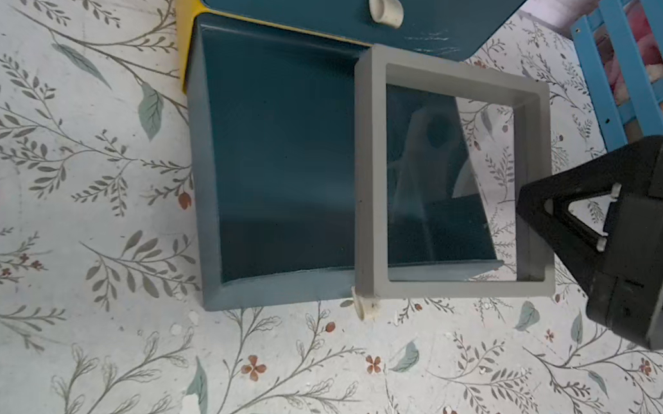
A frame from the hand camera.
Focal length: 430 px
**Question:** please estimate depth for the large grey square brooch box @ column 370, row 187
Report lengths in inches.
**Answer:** It's 7.7 in away.

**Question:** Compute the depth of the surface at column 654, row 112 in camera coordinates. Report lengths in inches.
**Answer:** About 18.0 in.

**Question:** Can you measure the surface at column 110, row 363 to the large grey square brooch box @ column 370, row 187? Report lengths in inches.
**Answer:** It's about 6.3 in.

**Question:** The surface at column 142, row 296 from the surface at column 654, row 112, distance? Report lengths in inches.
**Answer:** I get 20.2 in.

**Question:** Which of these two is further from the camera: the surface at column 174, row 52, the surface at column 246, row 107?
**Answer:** That's the surface at column 174, row 52.

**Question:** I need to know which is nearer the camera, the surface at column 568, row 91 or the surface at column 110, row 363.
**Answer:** the surface at column 110, row 363

